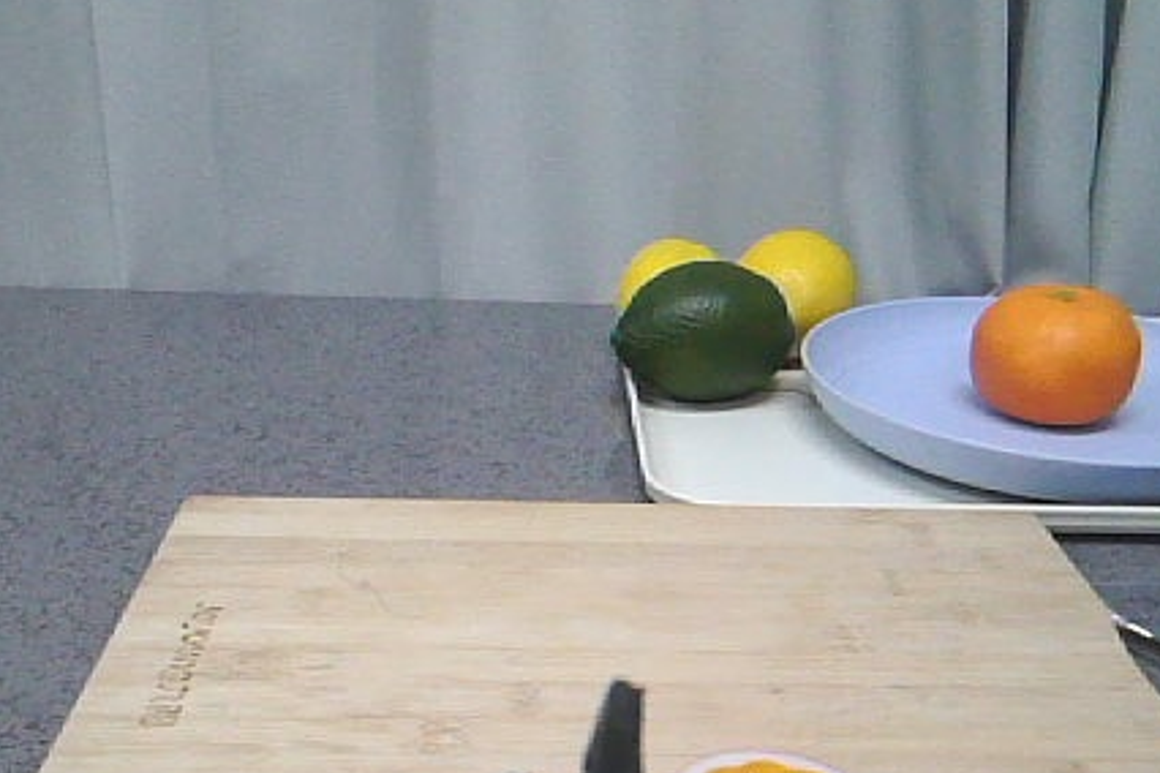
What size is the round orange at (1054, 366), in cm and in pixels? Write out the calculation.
Real span ~ 6.6 cm
Edge pixels: (1050, 421), (1061, 283)
Apparent span = sqrt((1061 - 1050)**2 + (421 - 283)**2) = 138 px
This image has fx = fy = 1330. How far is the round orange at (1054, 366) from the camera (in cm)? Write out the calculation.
Depth = focal length * real span / apparent span = 1330 * 6.6 / 138 = 63.6 cm
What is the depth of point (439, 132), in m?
0.768
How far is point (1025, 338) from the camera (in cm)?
60.5
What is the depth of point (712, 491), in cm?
57.2
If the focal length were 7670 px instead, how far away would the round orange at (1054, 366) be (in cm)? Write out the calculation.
Depth = focal length * real span / apparent span = 7670 * 6.6 / 138 = 366.8 cm
